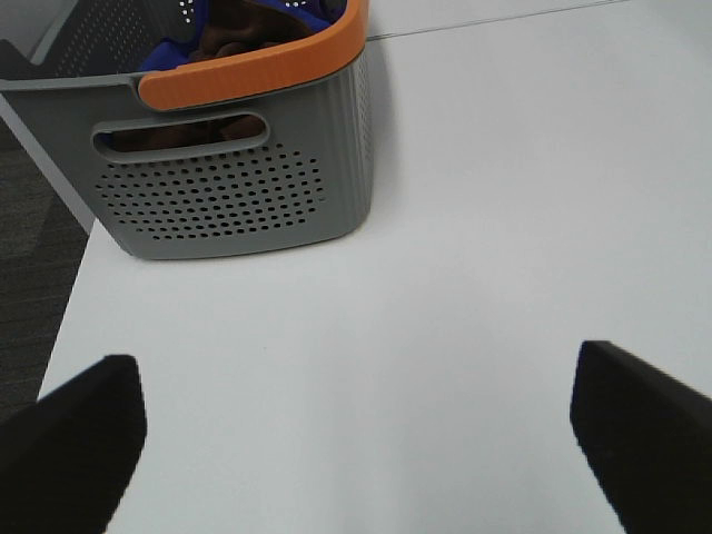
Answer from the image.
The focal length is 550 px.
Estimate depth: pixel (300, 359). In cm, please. 41.1
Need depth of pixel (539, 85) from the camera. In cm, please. 59.8
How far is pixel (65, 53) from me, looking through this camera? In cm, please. 47.6
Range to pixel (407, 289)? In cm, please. 44.1
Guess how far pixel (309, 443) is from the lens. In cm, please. 36.9
